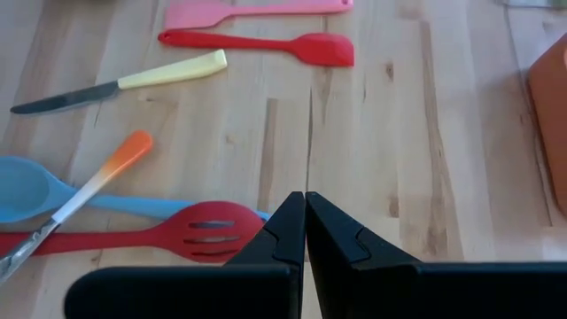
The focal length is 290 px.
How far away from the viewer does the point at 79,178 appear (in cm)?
26.7

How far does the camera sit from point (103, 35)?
0.309 metres

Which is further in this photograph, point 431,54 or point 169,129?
point 431,54

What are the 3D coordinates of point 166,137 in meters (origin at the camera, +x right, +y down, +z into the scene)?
(-0.112, -0.020, 0.280)

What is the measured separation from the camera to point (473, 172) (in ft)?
0.917

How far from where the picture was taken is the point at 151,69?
290mm

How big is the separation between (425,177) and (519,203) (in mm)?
92

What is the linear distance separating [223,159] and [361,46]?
19.2 cm

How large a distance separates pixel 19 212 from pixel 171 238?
133 mm

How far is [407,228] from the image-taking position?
10.38 inches

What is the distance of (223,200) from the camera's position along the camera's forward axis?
266 mm

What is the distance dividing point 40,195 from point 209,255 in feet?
0.516

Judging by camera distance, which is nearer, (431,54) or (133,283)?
(133,283)

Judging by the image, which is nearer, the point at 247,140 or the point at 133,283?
the point at 133,283

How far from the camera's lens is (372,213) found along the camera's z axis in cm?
26.7

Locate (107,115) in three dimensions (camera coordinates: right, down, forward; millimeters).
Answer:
(-173, -42, 285)

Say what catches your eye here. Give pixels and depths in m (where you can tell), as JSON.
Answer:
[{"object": "cream-handled knife", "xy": [124, 84], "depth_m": 0.285}, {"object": "orange-tipped utensil", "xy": [89, 186], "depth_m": 0.245}, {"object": "red slotted spatula", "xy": [142, 235], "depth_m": 0.242}, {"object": "pink spatula", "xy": [248, 11]}, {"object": "red spoon", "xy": [266, 44], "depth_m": 0.308}, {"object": "pale blue spoon", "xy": [53, 190], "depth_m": 0.248}]

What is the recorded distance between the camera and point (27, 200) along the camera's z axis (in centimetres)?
24.7
